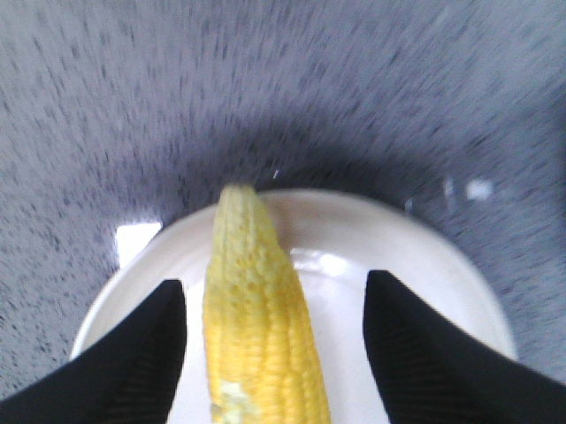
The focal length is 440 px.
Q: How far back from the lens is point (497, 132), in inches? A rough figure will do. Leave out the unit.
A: 8
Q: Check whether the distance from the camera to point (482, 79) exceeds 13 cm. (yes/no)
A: yes
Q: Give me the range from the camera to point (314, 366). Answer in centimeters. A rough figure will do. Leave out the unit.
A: 16
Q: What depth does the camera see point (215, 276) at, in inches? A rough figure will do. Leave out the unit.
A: 6
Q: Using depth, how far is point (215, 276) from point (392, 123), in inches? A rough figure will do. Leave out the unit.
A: 4
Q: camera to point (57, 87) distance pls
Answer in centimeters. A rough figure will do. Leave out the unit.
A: 19
